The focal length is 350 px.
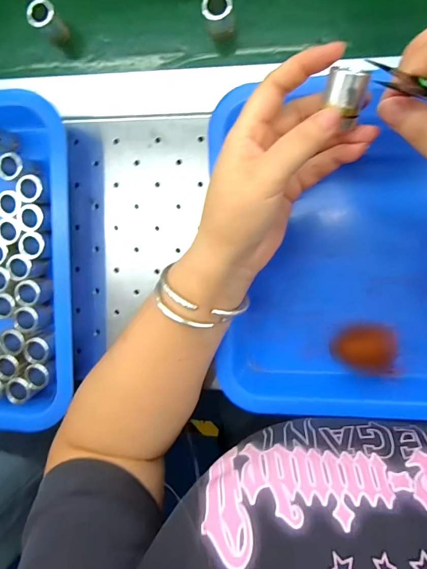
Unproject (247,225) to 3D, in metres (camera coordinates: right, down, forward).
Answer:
(0.019, -0.035, 0.200)

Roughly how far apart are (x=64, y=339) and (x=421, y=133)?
29.7 cm

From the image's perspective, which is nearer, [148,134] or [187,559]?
[187,559]

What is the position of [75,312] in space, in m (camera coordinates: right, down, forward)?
(-0.129, 0.025, 0.332)

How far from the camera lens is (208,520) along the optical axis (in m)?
0.216

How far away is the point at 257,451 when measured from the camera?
25.5 cm

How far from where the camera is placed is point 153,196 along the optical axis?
1.022ft

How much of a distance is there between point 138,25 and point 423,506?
417 mm

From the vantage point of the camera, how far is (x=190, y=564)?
0.197 m

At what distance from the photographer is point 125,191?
31.6cm

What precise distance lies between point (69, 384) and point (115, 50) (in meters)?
0.303

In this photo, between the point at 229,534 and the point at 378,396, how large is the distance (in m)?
0.157

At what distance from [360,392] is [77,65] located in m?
0.387

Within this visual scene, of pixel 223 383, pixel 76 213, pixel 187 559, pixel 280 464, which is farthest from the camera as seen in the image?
pixel 76 213

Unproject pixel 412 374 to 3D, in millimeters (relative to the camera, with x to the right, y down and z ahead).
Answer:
(159, 71, 283)

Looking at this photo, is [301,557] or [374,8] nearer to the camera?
[301,557]

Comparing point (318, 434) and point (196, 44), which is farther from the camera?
point (196, 44)

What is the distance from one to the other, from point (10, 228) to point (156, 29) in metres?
0.218

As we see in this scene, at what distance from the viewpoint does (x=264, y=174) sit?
0.623 ft

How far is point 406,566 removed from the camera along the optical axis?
0.192 metres

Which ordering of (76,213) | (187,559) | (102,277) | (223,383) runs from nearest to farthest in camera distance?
(187,559) < (223,383) < (76,213) < (102,277)

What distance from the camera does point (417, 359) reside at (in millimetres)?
283

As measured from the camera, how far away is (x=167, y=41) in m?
0.296
